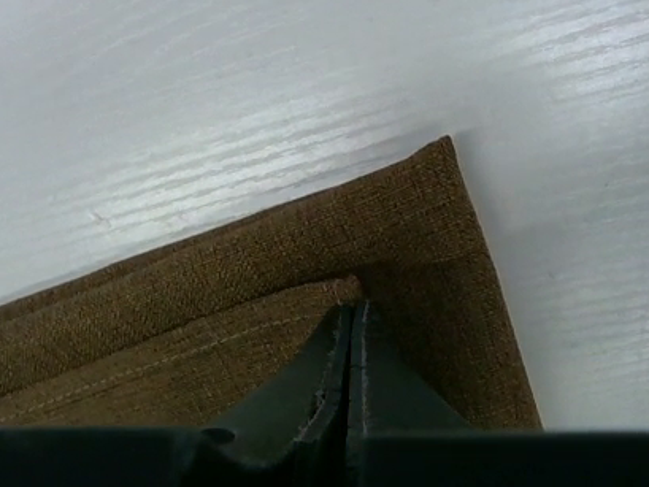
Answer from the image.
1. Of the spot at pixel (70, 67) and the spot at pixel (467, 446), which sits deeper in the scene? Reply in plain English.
The spot at pixel (70, 67), by depth.
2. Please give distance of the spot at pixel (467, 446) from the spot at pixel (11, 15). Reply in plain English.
Estimated: 0.197 metres.
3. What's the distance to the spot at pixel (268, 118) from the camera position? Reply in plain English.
It's about 0.173 metres away.
